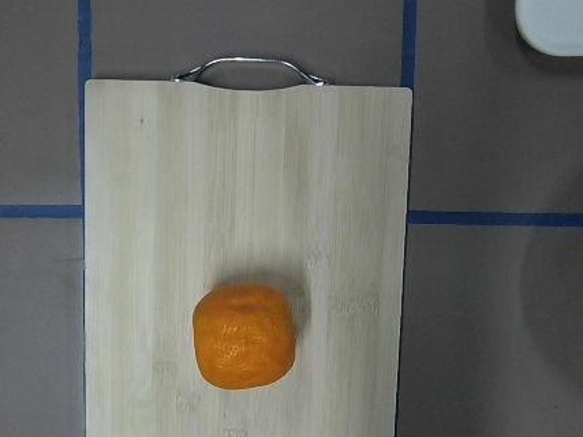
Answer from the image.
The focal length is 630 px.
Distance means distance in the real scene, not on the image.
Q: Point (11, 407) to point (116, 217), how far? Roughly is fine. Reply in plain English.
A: approx 18 cm
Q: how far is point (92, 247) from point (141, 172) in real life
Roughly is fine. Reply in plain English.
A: approx 7 cm
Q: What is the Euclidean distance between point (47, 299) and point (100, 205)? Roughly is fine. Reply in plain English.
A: Close to 9 cm.
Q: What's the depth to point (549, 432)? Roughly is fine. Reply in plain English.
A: That's 49 cm.
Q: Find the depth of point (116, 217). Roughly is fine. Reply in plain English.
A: Maybe 48 cm.
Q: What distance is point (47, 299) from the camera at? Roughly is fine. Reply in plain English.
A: Maybe 49 cm.
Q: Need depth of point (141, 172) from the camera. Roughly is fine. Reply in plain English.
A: It's 47 cm away.
